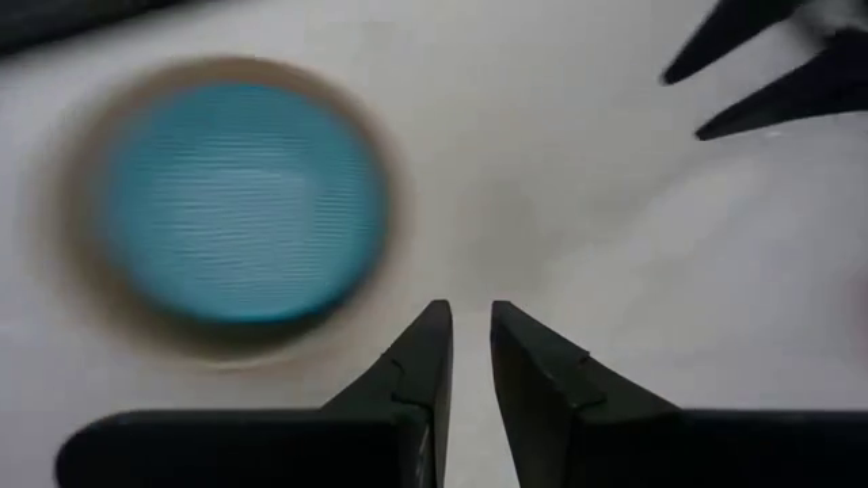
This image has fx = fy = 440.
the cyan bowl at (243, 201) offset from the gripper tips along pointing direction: 0.139m
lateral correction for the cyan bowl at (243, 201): Left
